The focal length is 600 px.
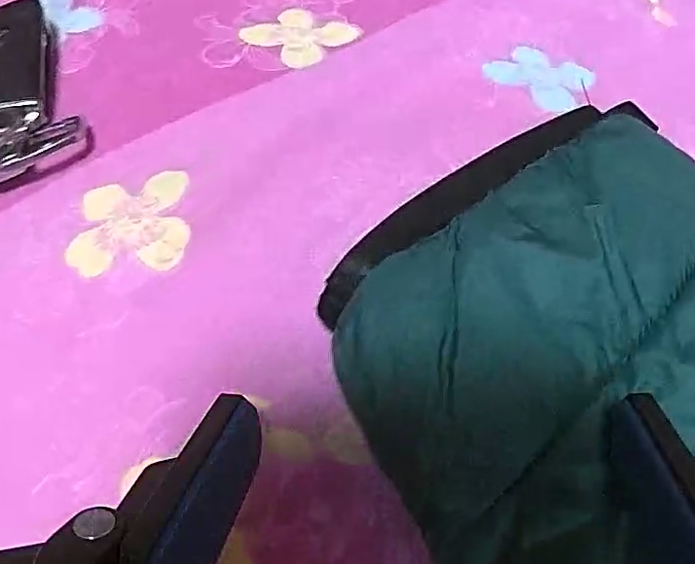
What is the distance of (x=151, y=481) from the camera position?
87mm

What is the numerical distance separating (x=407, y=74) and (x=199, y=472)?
0.15m

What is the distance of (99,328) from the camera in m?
0.14

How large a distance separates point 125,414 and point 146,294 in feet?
0.11

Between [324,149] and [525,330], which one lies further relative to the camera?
[324,149]

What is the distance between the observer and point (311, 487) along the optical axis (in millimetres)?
125

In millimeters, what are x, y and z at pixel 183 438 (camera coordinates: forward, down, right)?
(130, 35, -38)

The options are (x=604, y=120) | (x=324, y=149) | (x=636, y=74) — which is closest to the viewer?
(x=604, y=120)

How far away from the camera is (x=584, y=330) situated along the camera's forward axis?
117 millimetres

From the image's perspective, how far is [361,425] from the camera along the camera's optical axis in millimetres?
121

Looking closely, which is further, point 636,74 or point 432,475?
point 636,74

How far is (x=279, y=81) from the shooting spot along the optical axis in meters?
0.19

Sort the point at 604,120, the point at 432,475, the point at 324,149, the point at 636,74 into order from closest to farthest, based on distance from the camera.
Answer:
1. the point at 432,475
2. the point at 604,120
3. the point at 324,149
4. the point at 636,74

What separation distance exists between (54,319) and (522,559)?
12.4 centimetres

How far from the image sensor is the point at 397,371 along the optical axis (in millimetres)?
118

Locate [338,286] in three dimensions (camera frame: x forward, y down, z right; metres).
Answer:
(0.131, 0.001, -0.002)

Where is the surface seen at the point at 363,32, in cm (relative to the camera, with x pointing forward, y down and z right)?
(20.5, -9.1, 0.4)

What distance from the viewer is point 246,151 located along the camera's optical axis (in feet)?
0.57

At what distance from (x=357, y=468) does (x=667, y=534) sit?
0.225ft

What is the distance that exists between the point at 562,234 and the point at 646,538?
0.07m

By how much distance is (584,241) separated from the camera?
0.418 ft

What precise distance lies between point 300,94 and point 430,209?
0.07m
